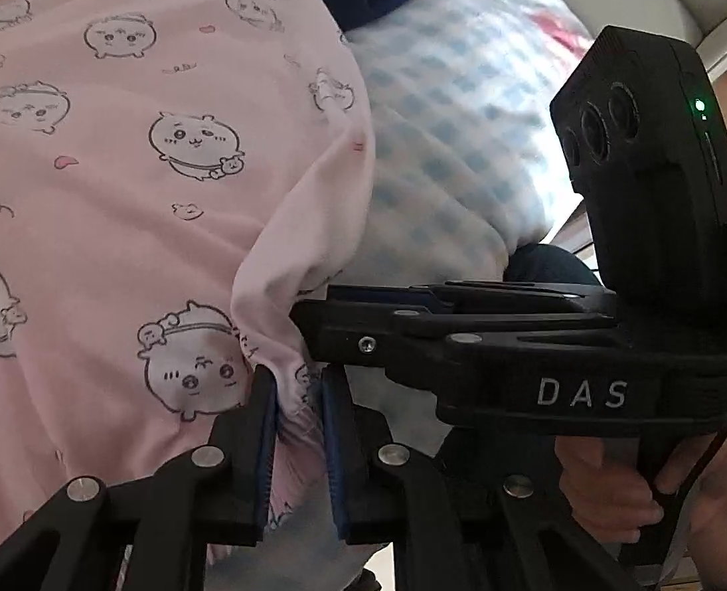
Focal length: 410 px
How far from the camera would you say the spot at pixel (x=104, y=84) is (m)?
0.152

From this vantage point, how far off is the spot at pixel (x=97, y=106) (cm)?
14.5

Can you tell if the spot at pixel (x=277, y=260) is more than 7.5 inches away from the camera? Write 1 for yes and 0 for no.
0

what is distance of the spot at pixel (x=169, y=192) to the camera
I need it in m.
0.145

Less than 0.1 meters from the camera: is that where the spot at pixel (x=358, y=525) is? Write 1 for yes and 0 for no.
1

